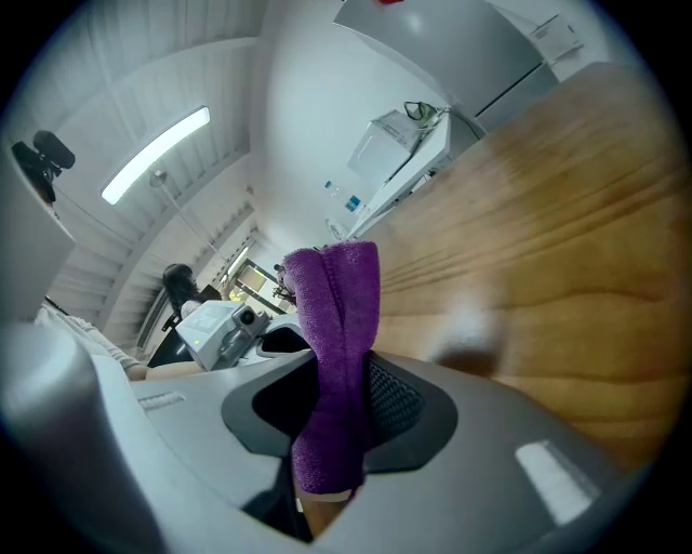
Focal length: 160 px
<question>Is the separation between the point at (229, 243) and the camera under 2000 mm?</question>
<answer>no</answer>
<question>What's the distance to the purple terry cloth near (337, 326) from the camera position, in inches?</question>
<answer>3.7 in</answer>
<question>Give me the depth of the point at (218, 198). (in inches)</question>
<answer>100.1 in</answer>
